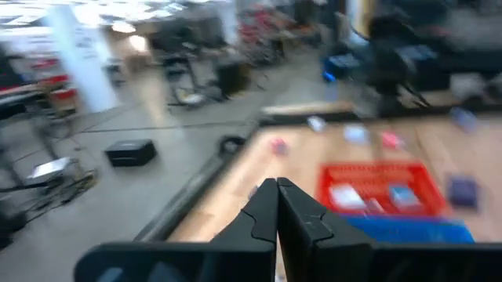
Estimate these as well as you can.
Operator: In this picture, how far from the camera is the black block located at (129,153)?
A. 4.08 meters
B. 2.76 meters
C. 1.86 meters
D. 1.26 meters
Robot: B
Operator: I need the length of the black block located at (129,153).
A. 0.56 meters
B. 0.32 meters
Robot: A
